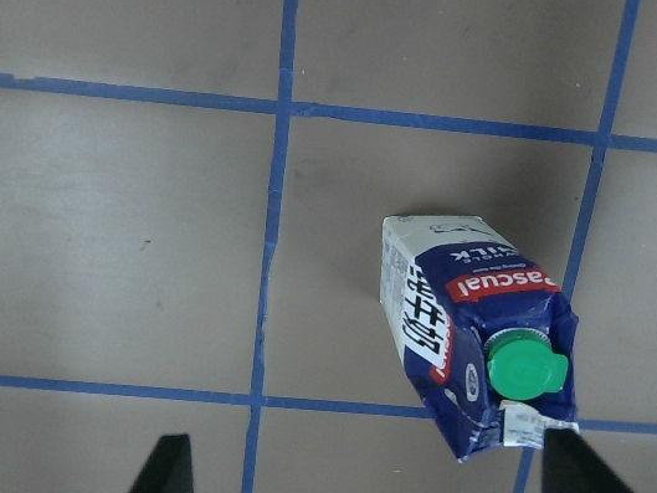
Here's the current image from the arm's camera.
> depth from camera for the spot at pixel <497, 137>
In cm, please. No need to be exact. Leave out the unit.
42
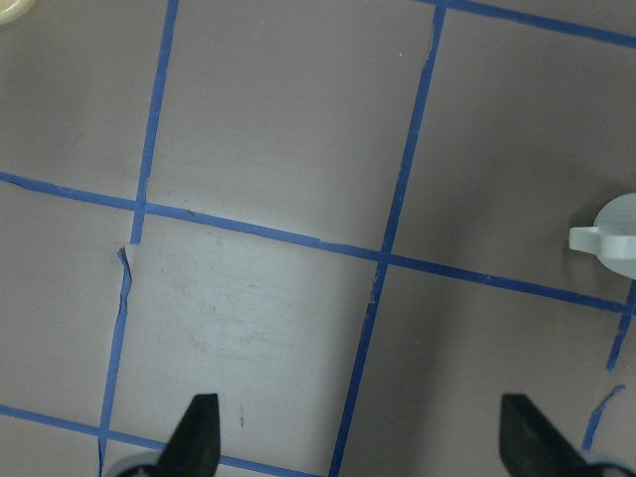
> depth from camera for the spot at pixel <36, 165>
In cm, please. No need to be exact. Leave out the unit.
45
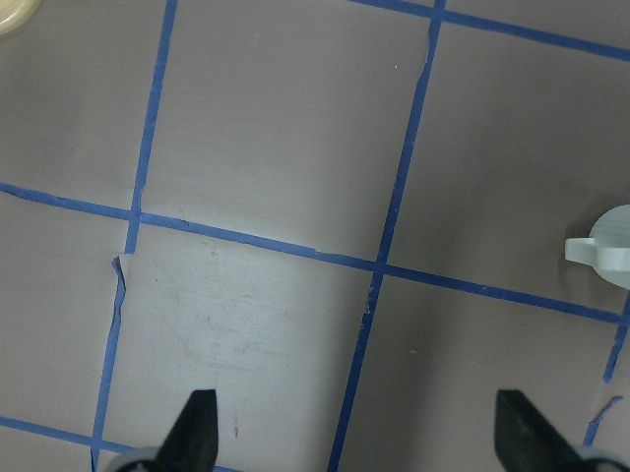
> depth from camera for the spot at pixel <299, 409>
In cm, please. No need to be exact. Leave out the unit.
46
